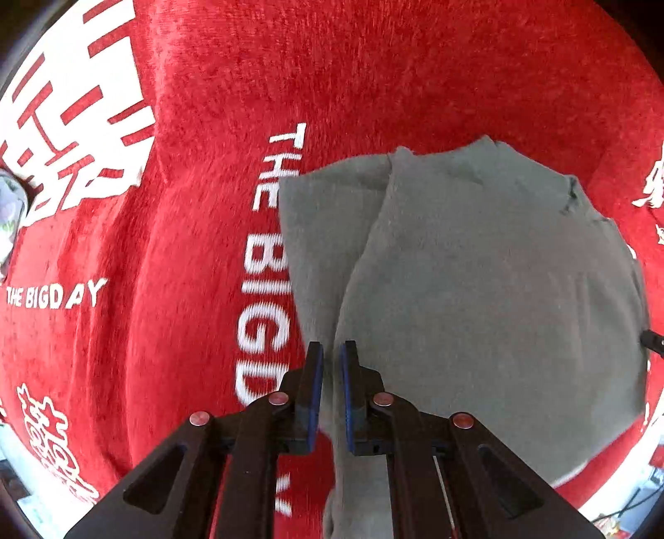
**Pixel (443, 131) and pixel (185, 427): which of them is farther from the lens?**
Pixel (443, 131), it's more distant.

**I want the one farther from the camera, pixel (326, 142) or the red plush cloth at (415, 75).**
Pixel (326, 142) is farther.

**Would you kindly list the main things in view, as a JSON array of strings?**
["red blanket with white print", "grey folded fabric", "black gripper jaws"]

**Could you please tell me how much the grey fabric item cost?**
Can't tell from the photo.

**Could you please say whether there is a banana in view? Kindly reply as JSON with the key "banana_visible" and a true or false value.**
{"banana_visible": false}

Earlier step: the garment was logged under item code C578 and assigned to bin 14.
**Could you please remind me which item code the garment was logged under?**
The garment was logged under item code C578.

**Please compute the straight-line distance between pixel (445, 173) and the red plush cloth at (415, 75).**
Straight line: 0.090m.

